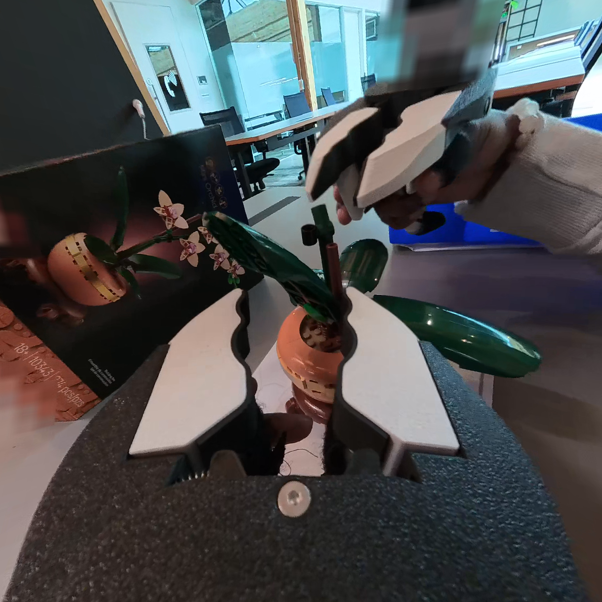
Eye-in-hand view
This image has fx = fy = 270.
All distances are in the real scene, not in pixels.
Straight-line distance, point (487, 92) to point (550, 506): 18.6 centimeters.
Taking point (550, 506) as the reference, point (487, 92) is farther away by 10.0 centimeters.
The distance of point (277, 505) from point (507, 320) is about 27.7 centimeters.
The z-distance from the camera to point (277, 505) is 4.8 centimeters.
A string stretched from point (231, 130) to point (345, 148) would measure 344.0 centimeters.
The photo places point (231, 130) at a depth of 301.4 centimeters.
In camera coordinates, point (345, 148) has a depth of 16.2 centimeters.
In camera coordinates, point (507, 320) has a depth of 25.0 centimeters.
